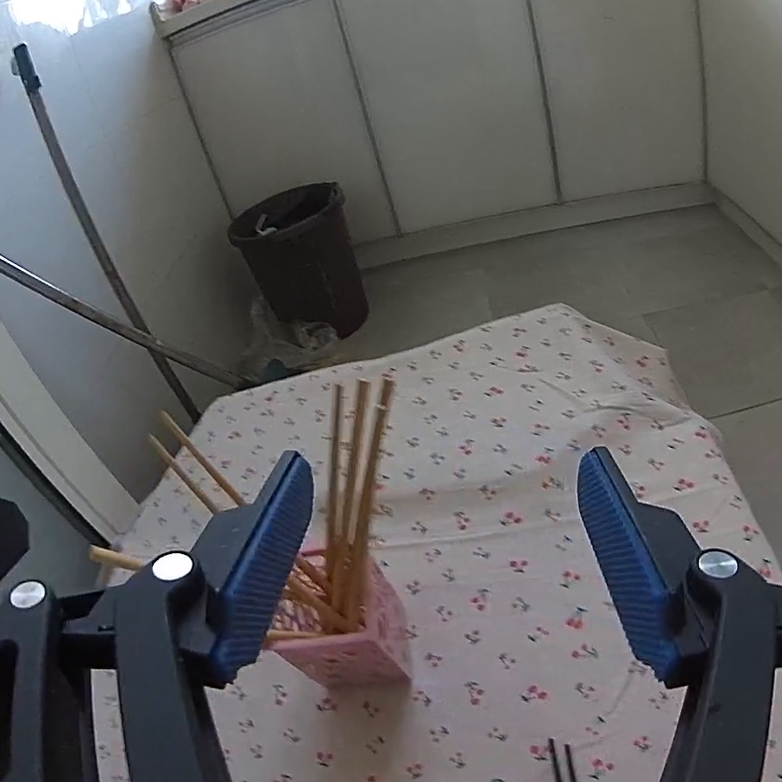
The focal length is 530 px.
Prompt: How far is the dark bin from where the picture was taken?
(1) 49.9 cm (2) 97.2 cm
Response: (2)

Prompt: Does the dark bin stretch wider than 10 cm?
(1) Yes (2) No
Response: (1)

